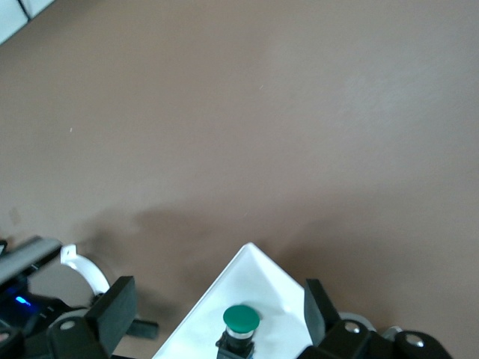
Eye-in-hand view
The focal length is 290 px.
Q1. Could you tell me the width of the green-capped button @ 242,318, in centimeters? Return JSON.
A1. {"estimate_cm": 3.8}

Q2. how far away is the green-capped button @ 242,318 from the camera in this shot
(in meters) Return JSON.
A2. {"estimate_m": 0.310}

